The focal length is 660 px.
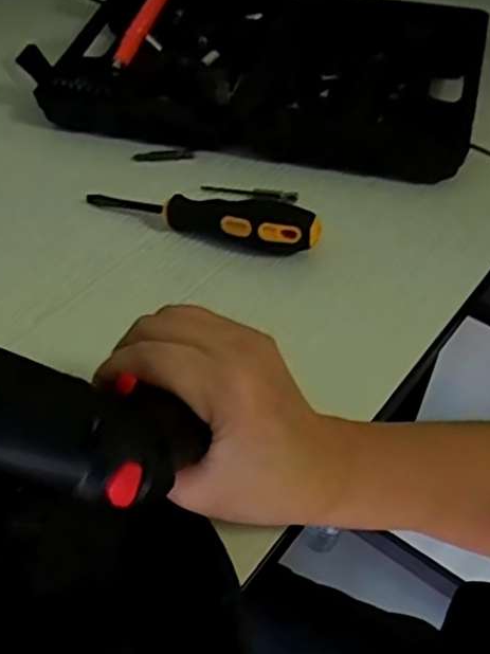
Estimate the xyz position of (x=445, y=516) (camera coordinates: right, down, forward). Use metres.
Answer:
(0.097, 0.093, 0.317)

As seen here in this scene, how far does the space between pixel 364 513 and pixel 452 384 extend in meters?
0.404

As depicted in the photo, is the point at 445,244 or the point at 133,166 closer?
the point at 445,244

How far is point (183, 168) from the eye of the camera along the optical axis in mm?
524

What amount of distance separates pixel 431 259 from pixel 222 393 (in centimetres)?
25.6

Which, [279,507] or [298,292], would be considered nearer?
[279,507]

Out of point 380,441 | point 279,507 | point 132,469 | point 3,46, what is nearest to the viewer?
point 132,469

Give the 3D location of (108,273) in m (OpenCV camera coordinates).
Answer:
(-0.094, -0.036, 0.454)

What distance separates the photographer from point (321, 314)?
17.53 inches

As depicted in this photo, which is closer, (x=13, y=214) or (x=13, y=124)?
(x=13, y=214)

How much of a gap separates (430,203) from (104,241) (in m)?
0.234

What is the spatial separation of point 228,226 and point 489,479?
9.18 inches

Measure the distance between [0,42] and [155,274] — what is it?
350mm

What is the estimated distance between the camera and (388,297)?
1.457ft

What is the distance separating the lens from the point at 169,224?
475 mm

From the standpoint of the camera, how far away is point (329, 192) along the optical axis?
1.609 ft

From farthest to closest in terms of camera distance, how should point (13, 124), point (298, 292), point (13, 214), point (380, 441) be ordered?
1. point (13, 124)
2. point (13, 214)
3. point (298, 292)
4. point (380, 441)

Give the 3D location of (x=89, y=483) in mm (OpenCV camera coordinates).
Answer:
(-54, 54, 222)

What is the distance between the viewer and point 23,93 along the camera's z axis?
0.584 meters

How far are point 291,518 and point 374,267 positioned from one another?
0.708ft

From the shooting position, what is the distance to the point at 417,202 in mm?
486

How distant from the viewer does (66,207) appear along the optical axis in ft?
1.626

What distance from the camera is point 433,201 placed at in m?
0.487
